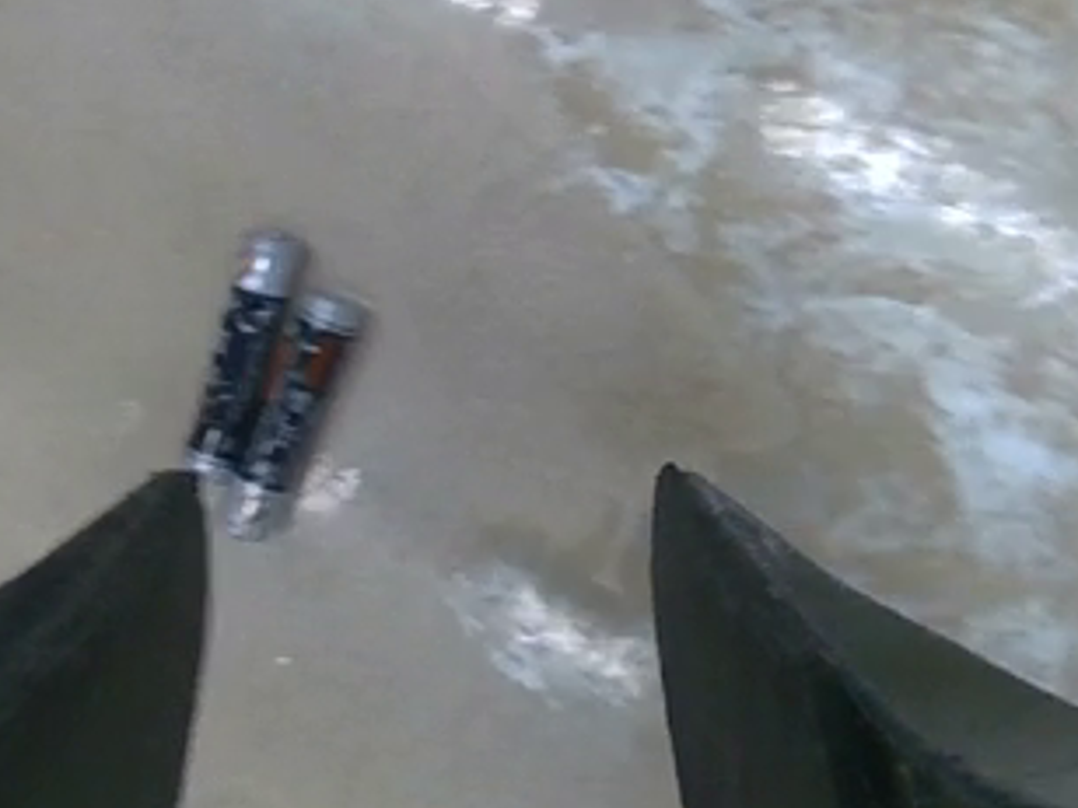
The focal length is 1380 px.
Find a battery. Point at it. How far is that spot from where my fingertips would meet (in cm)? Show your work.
Where the fingertips would meet: at (424, 502), depth ~ 14.9 cm
Battery: at (274, 260), depth ~ 22.3 cm
Forward = object depth - fingertip depth = 22.3 - 14.9 = 7.4 cm
Right of the fingertips ~ -2.5 cm
Down from the fingertips ~ -3.0 cm
Distance = sqrt(forward**2 + right**2 + down**2) = sqrt(7.4**2 + (-2.5)**2 + (-3.0)**2) = 8.4 cm
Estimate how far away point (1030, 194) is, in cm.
20.4
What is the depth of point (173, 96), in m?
0.23
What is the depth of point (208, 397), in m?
0.23
